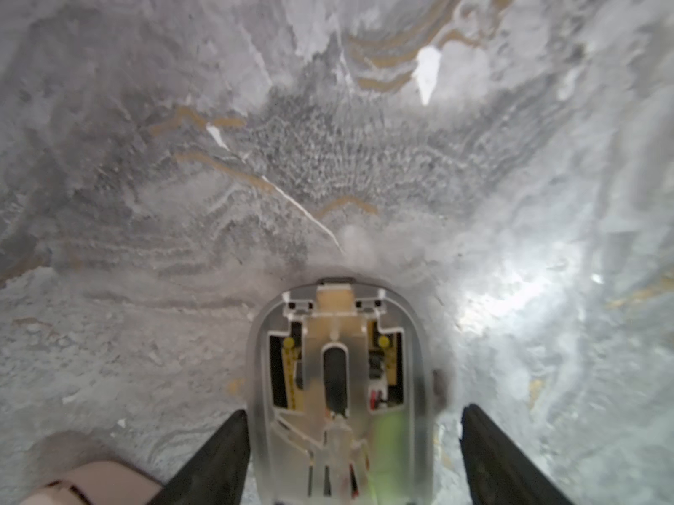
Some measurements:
**Question:** Estimate how far from the lens the surface at (x=282, y=184) is. (Unit: centimeters)
**Answer:** roughly 8.6 cm

**Question:** What is the distance between the surface at (x=555, y=216) and the surface at (x=500, y=214), measured point to point? (Unit: centimeters)
**Answer:** roughly 1.6 cm

**Question:** How far is the surface at (x=645, y=133) located from the surface at (x=153, y=119)? (Unit: centimeters)
**Answer:** roughly 13.7 cm

